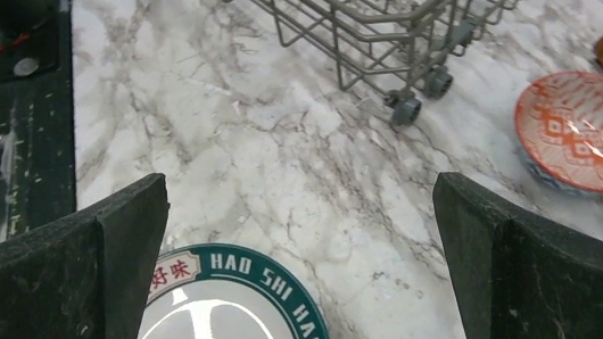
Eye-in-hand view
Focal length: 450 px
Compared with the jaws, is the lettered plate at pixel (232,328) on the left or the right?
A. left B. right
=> A
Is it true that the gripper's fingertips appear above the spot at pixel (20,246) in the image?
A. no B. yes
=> B
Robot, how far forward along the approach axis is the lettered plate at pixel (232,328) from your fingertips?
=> 2.0 centimetres
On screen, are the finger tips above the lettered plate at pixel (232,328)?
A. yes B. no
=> A
